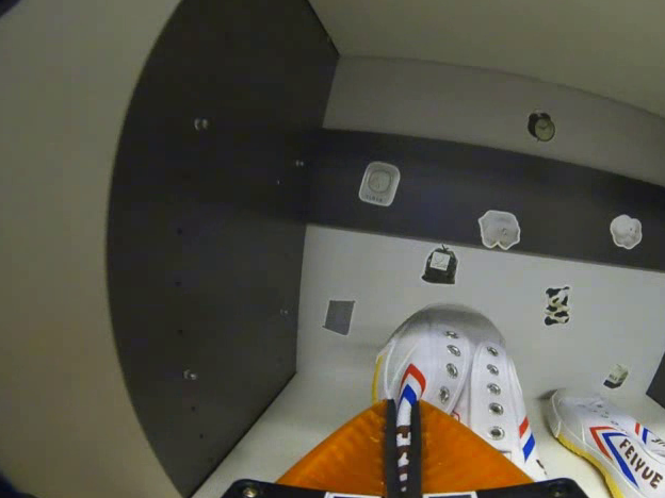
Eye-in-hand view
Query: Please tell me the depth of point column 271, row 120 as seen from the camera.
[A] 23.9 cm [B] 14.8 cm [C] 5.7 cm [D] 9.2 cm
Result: A
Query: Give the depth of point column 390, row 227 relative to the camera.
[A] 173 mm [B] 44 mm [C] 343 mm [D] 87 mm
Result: C
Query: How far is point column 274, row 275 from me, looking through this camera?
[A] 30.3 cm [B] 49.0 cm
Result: A
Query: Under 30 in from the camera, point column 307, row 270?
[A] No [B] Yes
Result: B
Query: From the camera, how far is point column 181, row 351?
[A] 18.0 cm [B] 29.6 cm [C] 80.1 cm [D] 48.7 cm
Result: A
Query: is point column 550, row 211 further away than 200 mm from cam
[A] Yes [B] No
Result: A
